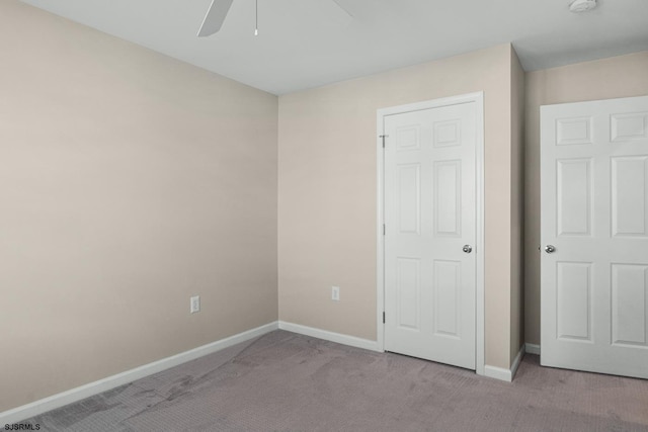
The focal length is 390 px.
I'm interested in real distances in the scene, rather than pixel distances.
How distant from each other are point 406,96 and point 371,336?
83.4 inches

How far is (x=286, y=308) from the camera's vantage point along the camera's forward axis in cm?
401

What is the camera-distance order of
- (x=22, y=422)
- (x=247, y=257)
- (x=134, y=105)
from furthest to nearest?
(x=247, y=257) → (x=134, y=105) → (x=22, y=422)

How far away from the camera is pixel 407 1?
2270 millimetres

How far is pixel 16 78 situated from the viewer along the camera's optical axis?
2234 mm

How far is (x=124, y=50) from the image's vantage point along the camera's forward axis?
8.98ft

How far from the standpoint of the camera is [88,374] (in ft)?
8.33

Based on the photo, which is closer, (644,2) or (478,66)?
(644,2)

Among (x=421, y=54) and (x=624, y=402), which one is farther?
(x=421, y=54)

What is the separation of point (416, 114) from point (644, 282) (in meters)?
2.08

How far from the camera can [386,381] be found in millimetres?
2795

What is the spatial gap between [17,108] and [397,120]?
264 centimetres

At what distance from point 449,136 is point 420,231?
0.80m

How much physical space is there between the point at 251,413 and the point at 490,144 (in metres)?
2.48

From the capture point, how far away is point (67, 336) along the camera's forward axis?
2436 millimetres

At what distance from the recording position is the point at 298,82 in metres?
3.65

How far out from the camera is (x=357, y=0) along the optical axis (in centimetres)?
226

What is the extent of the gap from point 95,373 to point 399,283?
234 centimetres

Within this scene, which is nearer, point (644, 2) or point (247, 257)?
point (644, 2)

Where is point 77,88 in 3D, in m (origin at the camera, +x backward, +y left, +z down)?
(-2.50, 1.59, -0.82)

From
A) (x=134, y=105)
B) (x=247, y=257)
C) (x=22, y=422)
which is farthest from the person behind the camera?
(x=247, y=257)

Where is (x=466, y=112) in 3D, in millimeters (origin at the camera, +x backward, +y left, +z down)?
(-2990, -1099, -798)

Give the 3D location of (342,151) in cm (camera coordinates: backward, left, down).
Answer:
(-363, -18, -61)
